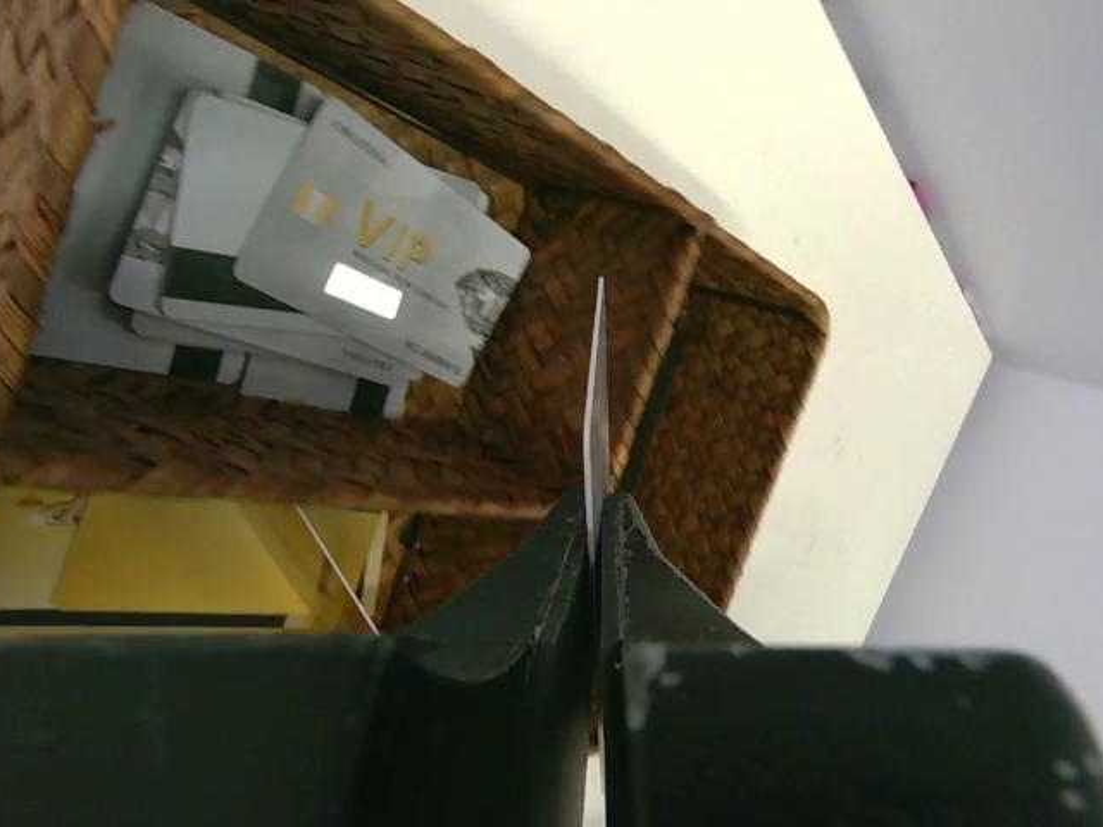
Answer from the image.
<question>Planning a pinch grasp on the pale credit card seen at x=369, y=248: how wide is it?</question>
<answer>Looks like 5.3 centimetres.</answer>
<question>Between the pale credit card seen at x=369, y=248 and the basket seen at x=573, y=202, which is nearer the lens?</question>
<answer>The pale credit card.</answer>
